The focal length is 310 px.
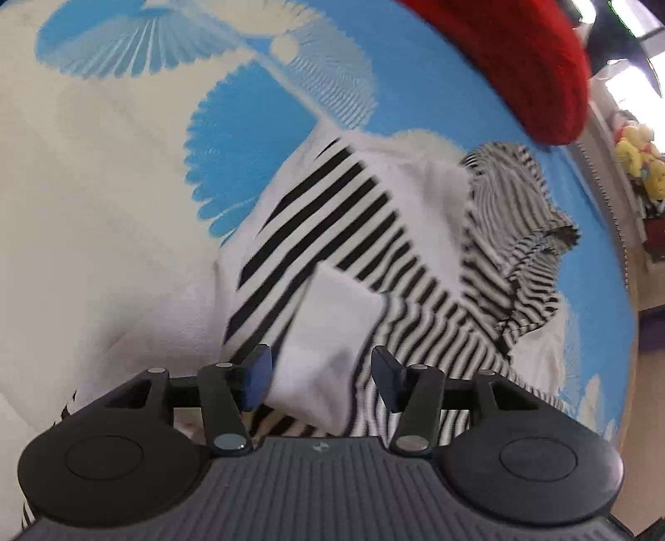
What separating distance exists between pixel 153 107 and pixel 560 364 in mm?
620

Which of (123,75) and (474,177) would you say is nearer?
(123,75)

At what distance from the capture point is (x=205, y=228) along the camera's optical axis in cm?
20.0

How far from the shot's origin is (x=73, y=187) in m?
0.159

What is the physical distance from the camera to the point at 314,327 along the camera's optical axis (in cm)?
21.5

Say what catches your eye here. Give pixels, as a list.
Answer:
- cuff [328,333]

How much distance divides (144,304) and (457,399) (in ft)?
0.594

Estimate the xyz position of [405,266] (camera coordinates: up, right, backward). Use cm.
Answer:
(1.0, 6.9, -26.7)

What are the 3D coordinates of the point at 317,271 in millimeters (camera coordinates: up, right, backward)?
(5, -7, -227)

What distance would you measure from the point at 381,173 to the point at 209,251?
0.173 meters

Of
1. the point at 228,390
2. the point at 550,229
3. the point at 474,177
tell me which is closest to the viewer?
the point at 228,390

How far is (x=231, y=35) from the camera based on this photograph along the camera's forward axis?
237 mm

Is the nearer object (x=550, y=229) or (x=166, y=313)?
(x=166, y=313)

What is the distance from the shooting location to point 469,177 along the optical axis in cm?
29.0

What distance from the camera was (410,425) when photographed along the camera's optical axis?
0.066 metres

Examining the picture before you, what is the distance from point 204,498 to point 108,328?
16.6 centimetres

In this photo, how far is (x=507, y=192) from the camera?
33.2 centimetres

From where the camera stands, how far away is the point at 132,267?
0.568 feet
